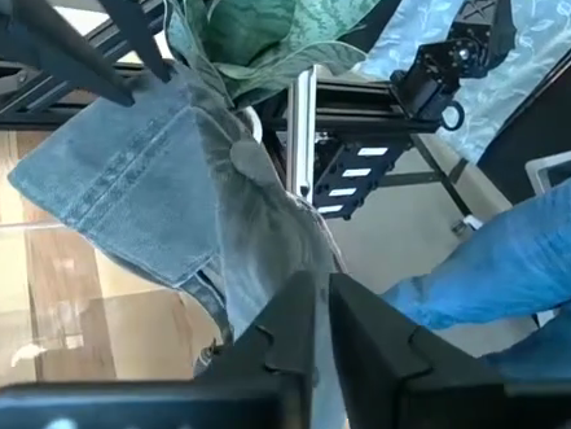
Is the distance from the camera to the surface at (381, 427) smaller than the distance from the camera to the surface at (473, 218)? Yep.
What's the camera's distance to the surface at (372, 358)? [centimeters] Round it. 7
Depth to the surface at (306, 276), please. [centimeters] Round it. 10
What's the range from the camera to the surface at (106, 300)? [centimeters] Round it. 28
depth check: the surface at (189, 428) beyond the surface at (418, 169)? Nope.
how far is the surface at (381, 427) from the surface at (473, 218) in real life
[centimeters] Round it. 206
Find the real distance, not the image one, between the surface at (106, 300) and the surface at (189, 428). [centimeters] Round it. 27
